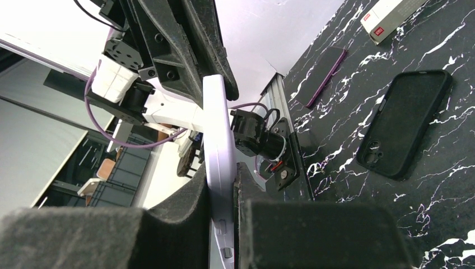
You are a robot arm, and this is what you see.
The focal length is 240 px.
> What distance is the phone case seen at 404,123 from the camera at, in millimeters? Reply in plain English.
The phone case seen at 404,123 is at a depth of 329 millimeters.
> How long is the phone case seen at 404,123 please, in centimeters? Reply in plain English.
At full length, the phone case seen at 404,123 measures close to 15.6 centimeters.
